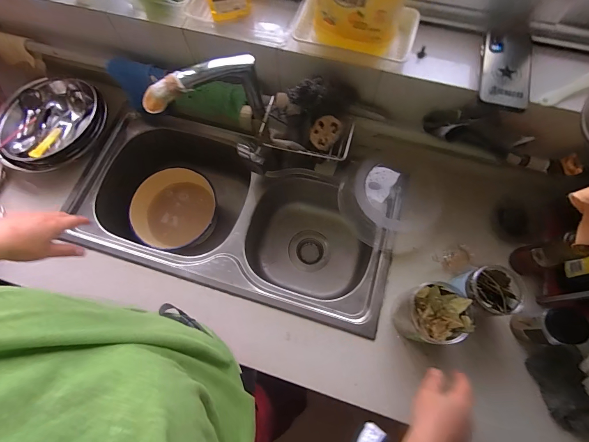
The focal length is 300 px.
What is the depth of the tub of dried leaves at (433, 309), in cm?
53.9
